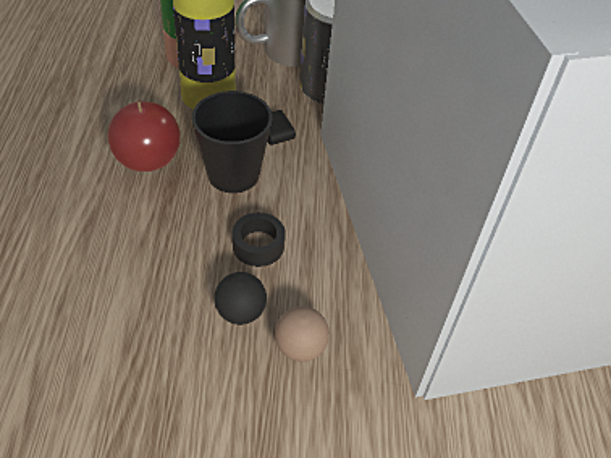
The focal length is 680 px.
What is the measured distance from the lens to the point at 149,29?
82.1 cm

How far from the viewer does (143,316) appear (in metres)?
0.563

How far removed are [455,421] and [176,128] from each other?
359 millimetres

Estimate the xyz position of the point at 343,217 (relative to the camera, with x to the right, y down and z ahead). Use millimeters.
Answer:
(36, -11, 646)

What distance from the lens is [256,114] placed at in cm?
64.3

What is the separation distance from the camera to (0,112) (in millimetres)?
710

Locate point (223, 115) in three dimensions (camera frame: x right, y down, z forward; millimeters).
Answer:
(-79, -109, 651)

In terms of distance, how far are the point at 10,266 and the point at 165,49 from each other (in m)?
0.324

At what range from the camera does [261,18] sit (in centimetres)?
85.0

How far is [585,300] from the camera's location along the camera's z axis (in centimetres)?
46.4

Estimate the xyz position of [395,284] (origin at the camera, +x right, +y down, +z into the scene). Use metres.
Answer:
(0.070, 0.043, 0.542)

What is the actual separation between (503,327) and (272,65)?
1.466 feet

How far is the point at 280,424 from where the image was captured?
511 millimetres

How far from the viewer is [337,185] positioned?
0.672 m

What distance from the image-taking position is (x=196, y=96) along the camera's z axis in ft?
2.346
